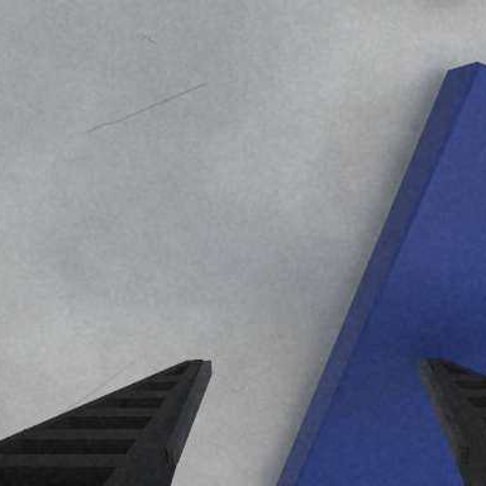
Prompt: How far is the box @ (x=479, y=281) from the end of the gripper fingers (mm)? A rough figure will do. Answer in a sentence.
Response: Measured from the fingertips, the box @ (x=479, y=281) is 45 millimeters away.

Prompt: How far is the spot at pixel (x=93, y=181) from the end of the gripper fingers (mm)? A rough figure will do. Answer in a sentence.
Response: Measured from the fingertips, the spot at pixel (x=93, y=181) is 80 millimeters away.

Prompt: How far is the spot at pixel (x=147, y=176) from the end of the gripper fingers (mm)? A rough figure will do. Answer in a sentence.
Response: Measured from the fingertips, the spot at pixel (x=147, y=176) is 69 millimeters away.

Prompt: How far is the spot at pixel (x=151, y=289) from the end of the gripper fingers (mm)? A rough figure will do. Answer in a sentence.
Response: Measured from the fingertips, the spot at pixel (x=151, y=289) is 56 millimeters away.

